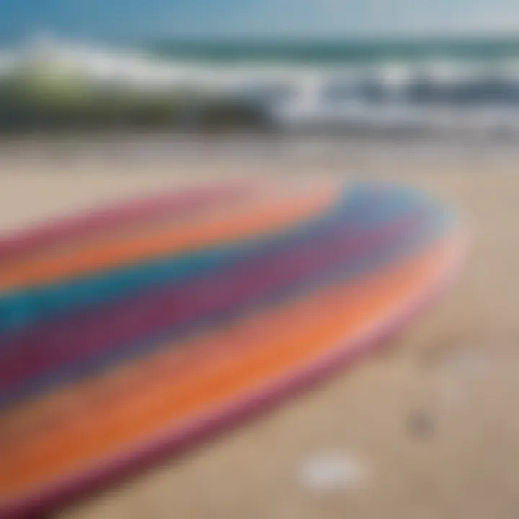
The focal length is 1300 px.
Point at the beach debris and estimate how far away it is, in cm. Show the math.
Location: (333, 472)
Edges: (299, 474), (367, 471)
Size in the image = sqrt((367 - 299)^2 + (474 - 471)^2) = 68 px
Physical size: about 5.5 cm
Distance from the camera = focal length * physical size / size in the image = 1300 * 5.5 / 68 = 105.1 cm
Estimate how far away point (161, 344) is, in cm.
112.7
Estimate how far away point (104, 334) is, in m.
1.131
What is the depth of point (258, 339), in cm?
114.4
